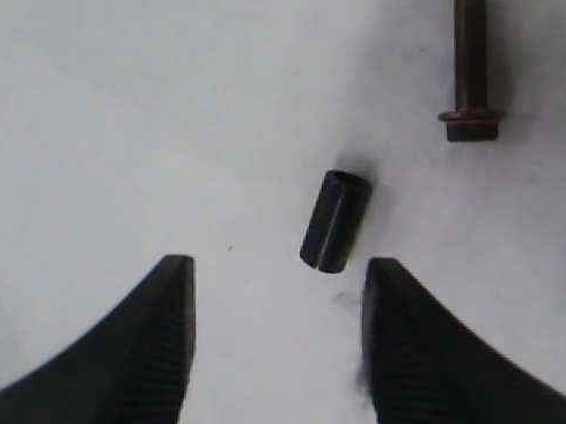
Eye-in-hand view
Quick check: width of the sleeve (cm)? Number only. 1.8
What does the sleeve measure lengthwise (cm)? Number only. 3.6
